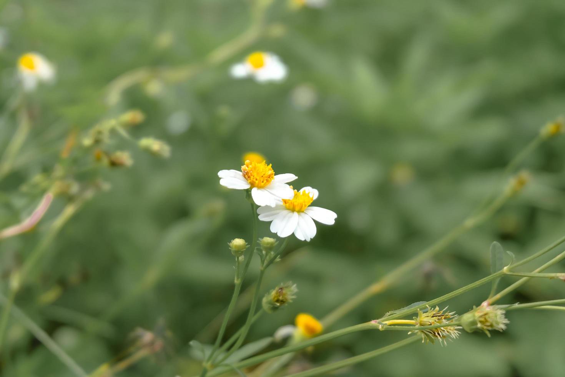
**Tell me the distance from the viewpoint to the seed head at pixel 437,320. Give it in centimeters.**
The seed head at pixel 437,320 lies at roughly 29 centimeters from the camera.

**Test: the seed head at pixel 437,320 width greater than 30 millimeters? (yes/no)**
no

